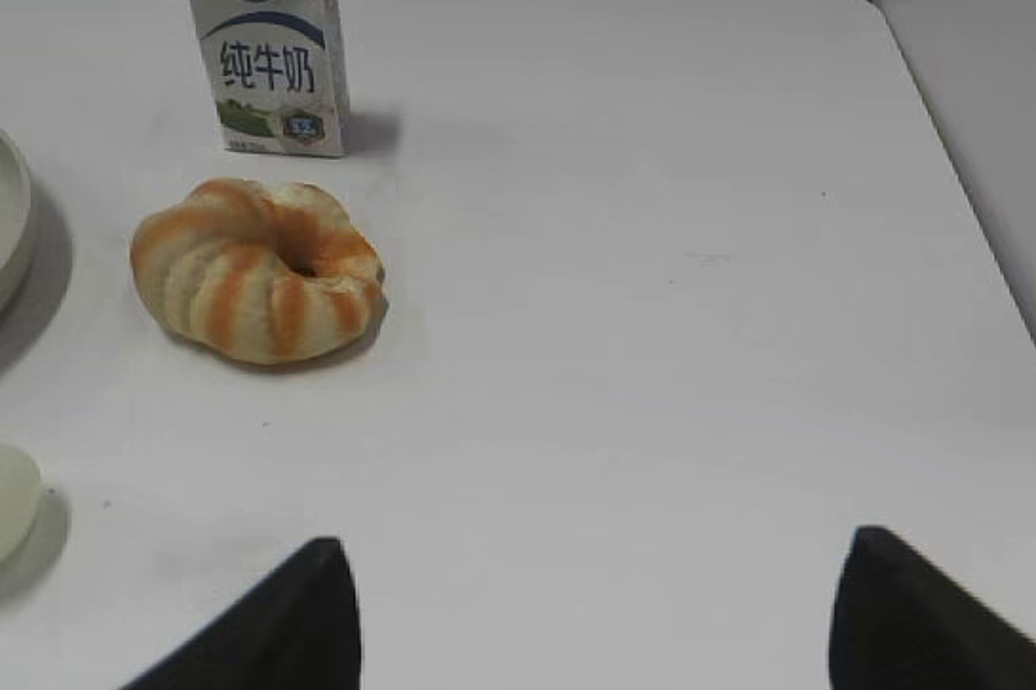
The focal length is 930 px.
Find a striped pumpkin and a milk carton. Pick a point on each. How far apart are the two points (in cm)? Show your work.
Striped pumpkin: pixel (257, 268), depth ~ 39.4 cm
Milk carton: pixel (270, 73), depth ~ 47.2 cm
Difference across the image ~ 11.3 cm
Depth difference = 47.2 - 39.4 = 7.8 cm
Distance = sqrt(difference across the image**2 + depth difference**2) = sqrt(11.3**2 + 7.8**2) = 13.7 cm
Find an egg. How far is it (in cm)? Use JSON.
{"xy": [18, 500], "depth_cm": 33.8}
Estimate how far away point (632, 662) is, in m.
0.34
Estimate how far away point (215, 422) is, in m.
0.39
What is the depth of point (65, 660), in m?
0.32
